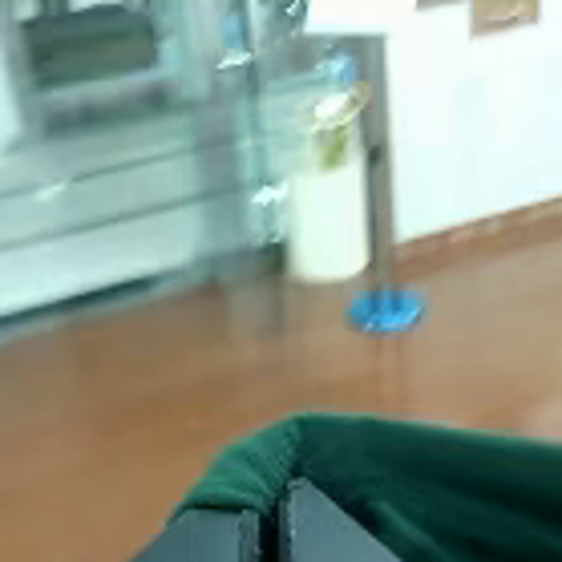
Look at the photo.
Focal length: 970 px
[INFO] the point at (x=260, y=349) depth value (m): 1.43
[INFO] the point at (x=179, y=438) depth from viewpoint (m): 1.25
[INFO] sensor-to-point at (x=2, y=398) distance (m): 1.38
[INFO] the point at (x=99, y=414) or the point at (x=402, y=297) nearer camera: point at (x=99, y=414)
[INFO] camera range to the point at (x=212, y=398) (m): 1.33
